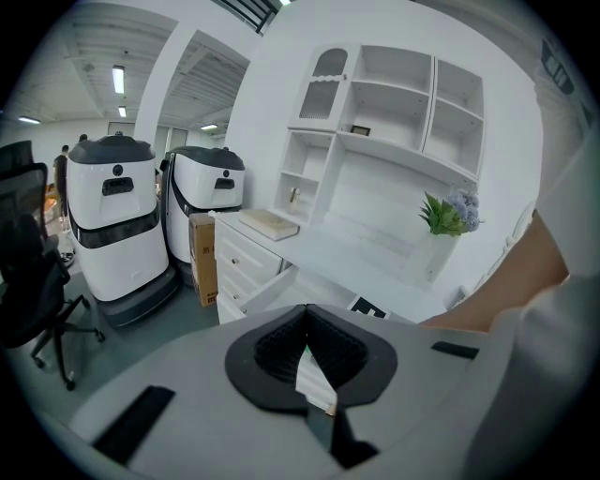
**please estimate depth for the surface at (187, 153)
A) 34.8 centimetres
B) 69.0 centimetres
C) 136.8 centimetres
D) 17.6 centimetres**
B

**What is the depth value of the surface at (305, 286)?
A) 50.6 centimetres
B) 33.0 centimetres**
A

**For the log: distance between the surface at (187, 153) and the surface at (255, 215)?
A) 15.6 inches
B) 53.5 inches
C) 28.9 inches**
C

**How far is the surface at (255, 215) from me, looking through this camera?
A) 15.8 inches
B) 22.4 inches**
B

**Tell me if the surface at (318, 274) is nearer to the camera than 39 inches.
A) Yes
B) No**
A

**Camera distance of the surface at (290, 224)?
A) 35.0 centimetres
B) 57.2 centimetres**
B

